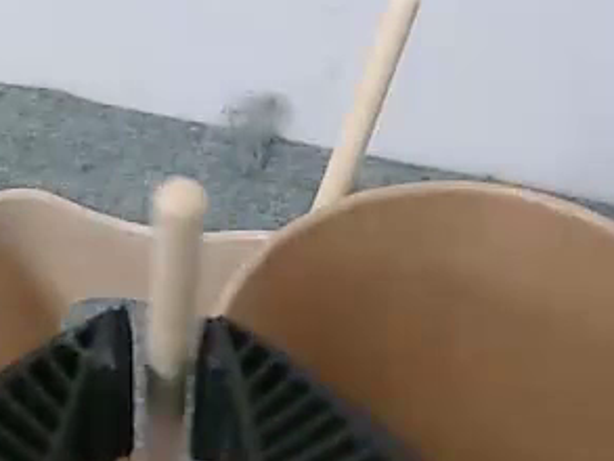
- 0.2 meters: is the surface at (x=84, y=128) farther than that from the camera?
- Yes
